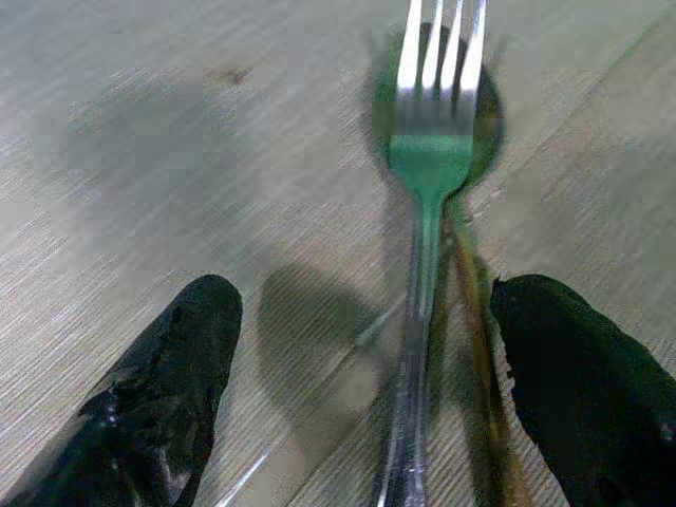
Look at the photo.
(1) Check whether the distance from the camera to the silver fork @ (429, 157) exceeds 7cm. (Y/N)
Solution: Y
(2) Judging from the image, how far is the spoon @ (487, 118) from the silver fork @ (429, 157) (cm)? Number only.
Solution: 2.6
(3) Range to point (187, 50) (cm)? Number only.
Solution: 15.9
(4) How far do you reckon point (262, 285) is from point (48, 255) (cm)? Number only.
Solution: 6.6
(5) What's the camera depth reading for the spoon @ (487, 118) (cm)? Number only.
Solution: 13.2
(6) What's the range from the camera to point (273, 425) (cm)? Number only.
Solution: 10.4
(7) From the camera, how far is point (359, 288) (cm)? Number only.
Solution: 11.7
